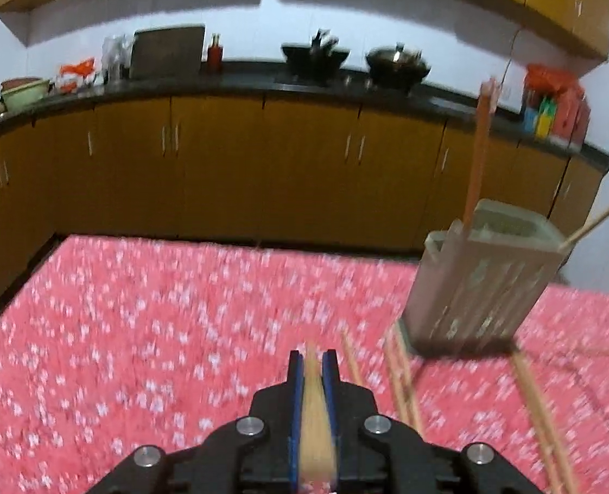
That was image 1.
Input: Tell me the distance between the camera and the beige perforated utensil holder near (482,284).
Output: 25.0 cm.
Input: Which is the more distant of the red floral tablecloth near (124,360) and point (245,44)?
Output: Point (245,44).
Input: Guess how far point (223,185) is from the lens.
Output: 137.4 cm.
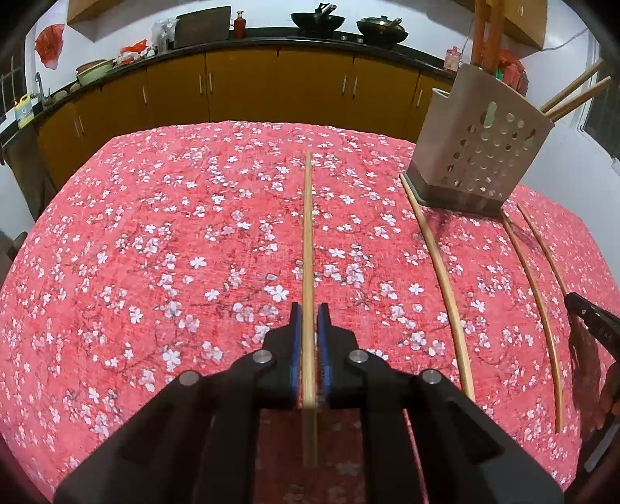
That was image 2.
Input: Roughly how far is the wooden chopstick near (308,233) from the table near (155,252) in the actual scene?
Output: 11.0 cm.
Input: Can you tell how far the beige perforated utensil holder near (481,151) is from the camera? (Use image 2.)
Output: 15.6 cm.
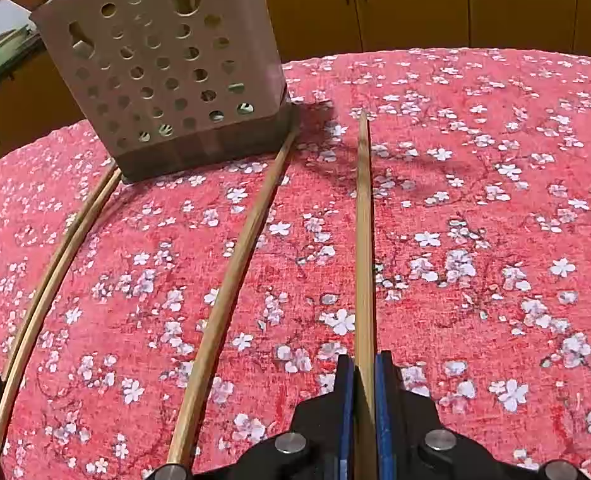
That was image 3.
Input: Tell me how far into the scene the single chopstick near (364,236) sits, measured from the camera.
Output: 16.4 cm.
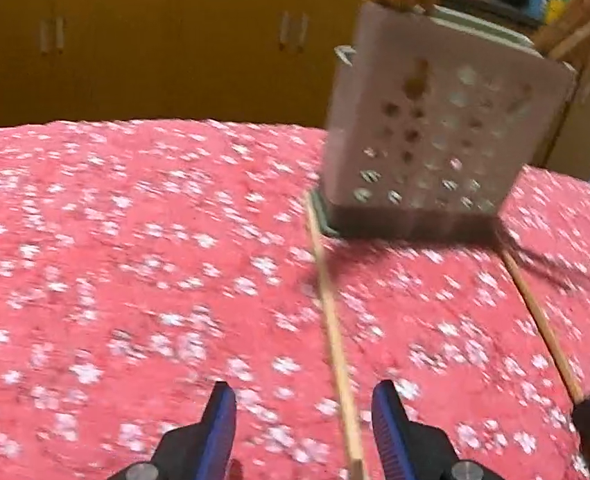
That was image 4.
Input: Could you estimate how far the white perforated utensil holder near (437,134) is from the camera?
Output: 22.5 cm.
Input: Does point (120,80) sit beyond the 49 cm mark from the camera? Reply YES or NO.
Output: YES.
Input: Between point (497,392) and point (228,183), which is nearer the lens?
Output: Point (497,392).
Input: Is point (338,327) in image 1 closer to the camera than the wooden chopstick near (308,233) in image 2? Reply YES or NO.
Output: NO.
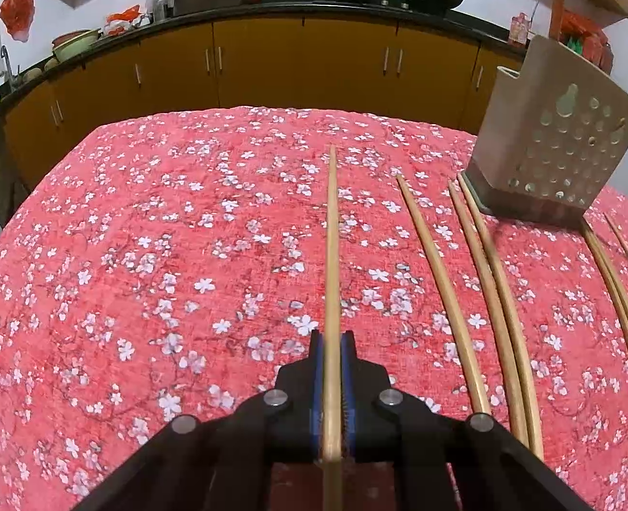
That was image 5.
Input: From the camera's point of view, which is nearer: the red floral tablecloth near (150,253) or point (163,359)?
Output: Point (163,359).
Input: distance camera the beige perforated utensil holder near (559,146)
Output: 14.2 cm.
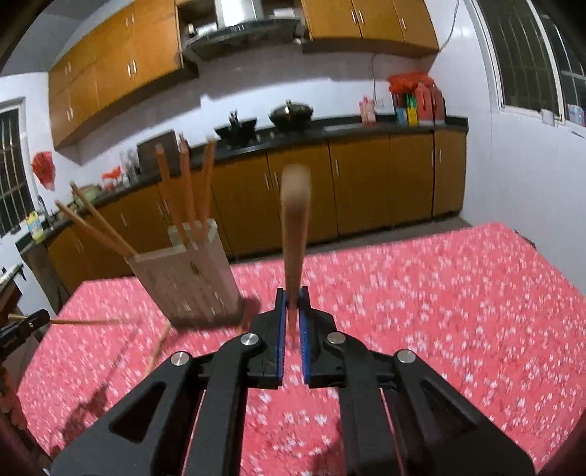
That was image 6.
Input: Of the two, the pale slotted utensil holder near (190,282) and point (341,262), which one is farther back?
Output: Point (341,262).
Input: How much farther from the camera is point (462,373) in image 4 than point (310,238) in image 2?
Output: 3.4 cm.
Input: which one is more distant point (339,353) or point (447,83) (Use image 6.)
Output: Point (447,83).
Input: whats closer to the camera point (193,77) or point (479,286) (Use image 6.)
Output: Point (479,286).
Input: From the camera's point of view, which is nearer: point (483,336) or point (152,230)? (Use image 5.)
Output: Point (483,336).
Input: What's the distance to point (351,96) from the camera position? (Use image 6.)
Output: 158.2 cm.
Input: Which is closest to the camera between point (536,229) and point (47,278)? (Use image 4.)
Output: Point (47,278).
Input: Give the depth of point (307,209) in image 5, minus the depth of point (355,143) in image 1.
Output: -111.7 cm.
